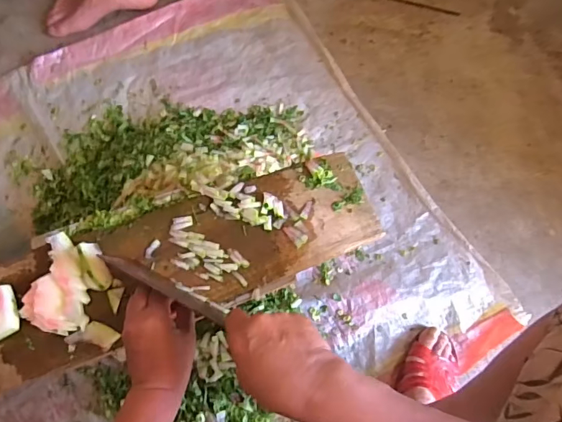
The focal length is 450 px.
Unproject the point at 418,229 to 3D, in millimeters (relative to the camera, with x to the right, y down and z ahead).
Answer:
(249, 38, 831)

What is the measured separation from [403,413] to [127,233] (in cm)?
39.8

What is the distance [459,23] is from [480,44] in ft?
0.23

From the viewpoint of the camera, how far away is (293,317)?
397 millimetres

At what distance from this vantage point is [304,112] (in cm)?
91.1

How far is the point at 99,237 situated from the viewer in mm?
564

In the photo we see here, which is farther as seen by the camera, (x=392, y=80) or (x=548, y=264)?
(x=392, y=80)

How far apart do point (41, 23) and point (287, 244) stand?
2.468ft

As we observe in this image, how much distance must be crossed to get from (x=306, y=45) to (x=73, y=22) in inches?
18.76

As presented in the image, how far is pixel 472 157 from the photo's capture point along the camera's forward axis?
2.976 feet

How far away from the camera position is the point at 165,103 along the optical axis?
897 mm

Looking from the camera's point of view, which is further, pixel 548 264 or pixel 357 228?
pixel 548 264

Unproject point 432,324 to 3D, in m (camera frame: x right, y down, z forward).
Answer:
(0.255, 0.196, 0.759)

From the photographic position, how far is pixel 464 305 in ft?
2.52

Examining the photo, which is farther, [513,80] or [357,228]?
[513,80]

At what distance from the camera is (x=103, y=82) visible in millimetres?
906

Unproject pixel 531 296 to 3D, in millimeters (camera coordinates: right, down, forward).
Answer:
(448, 158, 816)

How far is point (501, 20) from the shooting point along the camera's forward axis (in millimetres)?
1065

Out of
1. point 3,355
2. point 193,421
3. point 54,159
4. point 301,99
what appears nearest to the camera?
point 3,355

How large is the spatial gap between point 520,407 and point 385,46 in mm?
785

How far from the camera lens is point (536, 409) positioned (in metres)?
0.37

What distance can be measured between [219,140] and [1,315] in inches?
17.89

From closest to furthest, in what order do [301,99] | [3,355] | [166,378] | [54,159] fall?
[166,378], [3,355], [54,159], [301,99]
